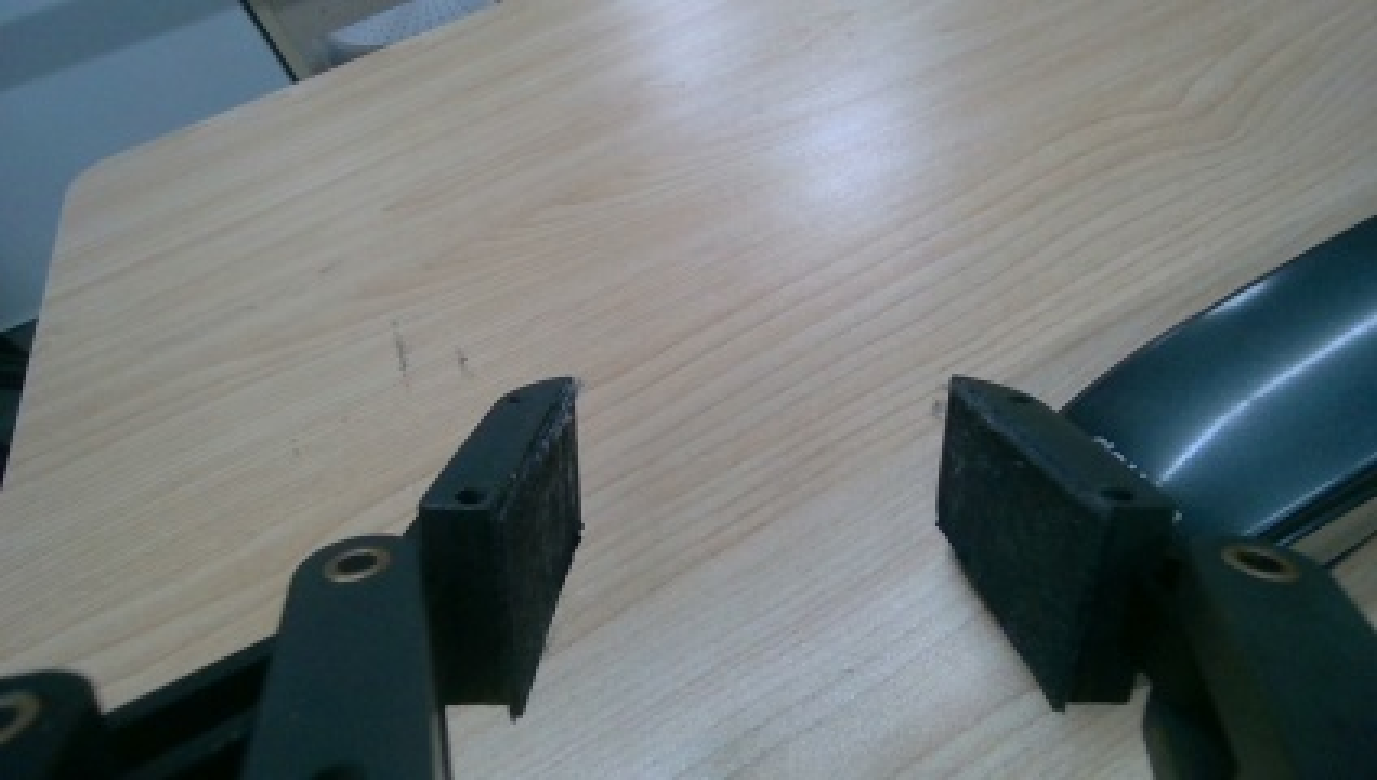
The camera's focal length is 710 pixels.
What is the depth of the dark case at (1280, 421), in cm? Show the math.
True span ≈ 5.0 cm
Opposite edges: (1214, 306), (1332, 512)
Span in the image = √((1332 - 1214)² + (512 - 306)²) = 237 px
Depth = focal length × true span / span in the image = 710 × 5.0 / 237 = 15.0 cm
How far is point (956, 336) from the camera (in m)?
0.223
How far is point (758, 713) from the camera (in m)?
0.165
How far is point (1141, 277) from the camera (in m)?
0.224
